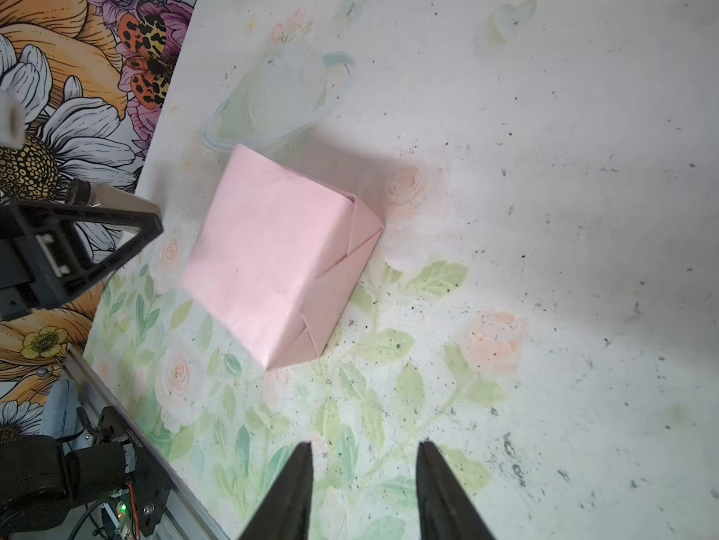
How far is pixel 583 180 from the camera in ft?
0.710

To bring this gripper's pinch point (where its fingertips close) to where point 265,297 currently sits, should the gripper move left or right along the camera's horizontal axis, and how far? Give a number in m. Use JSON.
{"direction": "left", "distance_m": 0.074}

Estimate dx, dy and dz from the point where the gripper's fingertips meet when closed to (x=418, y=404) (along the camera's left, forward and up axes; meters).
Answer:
(-0.048, 0.149, -0.048)

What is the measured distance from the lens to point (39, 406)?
0.572m

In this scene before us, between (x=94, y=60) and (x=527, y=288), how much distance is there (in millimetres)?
746

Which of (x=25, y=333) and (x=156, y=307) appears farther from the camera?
(x=25, y=333)

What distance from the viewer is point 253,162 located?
0.267m

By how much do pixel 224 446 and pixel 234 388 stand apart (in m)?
0.061

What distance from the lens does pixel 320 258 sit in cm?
22.5

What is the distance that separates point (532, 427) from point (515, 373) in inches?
1.35

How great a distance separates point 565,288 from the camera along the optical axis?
0.682ft

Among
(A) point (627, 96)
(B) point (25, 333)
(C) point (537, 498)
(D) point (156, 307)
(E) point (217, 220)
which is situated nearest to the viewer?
(C) point (537, 498)

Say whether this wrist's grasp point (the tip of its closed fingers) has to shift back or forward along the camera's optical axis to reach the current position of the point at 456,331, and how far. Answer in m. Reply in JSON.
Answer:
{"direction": "forward", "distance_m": 0.147}

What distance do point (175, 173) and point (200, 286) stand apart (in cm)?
32.6

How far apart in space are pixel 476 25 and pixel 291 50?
0.245m

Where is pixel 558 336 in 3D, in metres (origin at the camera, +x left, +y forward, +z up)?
(-0.137, 0.204, -0.043)

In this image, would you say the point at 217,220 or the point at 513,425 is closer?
the point at 513,425

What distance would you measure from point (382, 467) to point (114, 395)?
472 millimetres

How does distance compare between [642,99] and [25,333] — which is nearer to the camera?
[642,99]

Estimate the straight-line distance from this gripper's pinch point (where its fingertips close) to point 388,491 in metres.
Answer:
0.187

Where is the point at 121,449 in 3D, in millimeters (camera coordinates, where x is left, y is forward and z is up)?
(318, 396, -224)

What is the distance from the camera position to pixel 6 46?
0.466 m

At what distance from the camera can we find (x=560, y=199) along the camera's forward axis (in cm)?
22.1

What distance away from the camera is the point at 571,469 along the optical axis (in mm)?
186

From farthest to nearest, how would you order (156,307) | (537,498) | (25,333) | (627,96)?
(25,333), (156,307), (627,96), (537,498)

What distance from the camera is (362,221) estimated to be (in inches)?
9.76

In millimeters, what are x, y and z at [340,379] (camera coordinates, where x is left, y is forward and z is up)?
(18, 281, -97)
